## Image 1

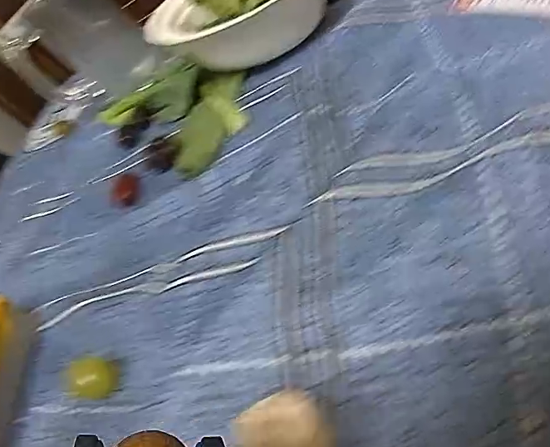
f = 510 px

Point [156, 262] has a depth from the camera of 291 mm.
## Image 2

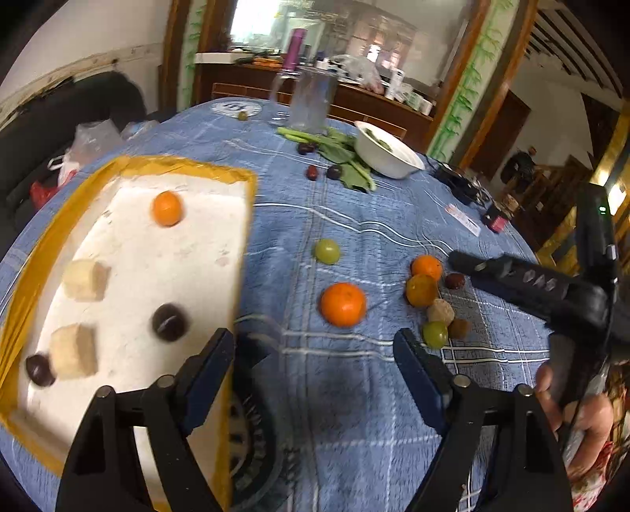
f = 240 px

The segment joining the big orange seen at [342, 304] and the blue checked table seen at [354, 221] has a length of 140 mm.
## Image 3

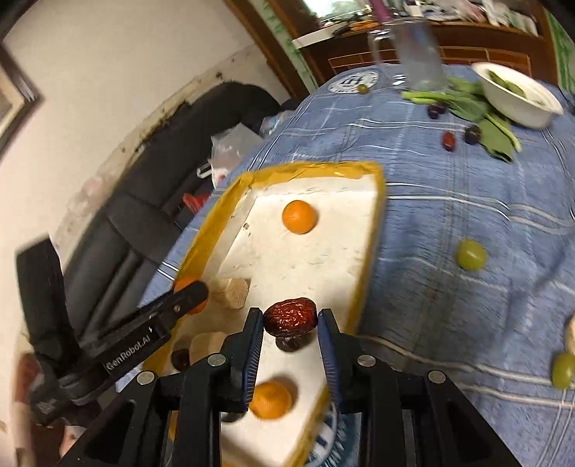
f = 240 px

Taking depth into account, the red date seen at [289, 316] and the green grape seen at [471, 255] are 140 mm apart.
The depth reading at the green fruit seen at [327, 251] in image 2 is 225 mm.
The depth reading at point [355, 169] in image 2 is 388 mm.
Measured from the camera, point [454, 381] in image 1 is 158 mm away.
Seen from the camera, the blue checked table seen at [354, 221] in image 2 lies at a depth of 288 mm.
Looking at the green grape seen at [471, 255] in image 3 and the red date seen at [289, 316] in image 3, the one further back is the green grape.
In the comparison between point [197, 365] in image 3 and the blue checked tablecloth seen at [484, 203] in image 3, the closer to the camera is point [197, 365] in image 3.
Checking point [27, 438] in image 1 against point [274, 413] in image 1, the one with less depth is point [274, 413] in image 1.
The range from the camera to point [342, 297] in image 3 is 186 mm.
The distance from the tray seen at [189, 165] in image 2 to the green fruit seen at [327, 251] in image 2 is 179 mm.
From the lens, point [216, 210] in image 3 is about 281 mm away.
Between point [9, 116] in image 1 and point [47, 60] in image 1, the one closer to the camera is point [47, 60] in image 1.
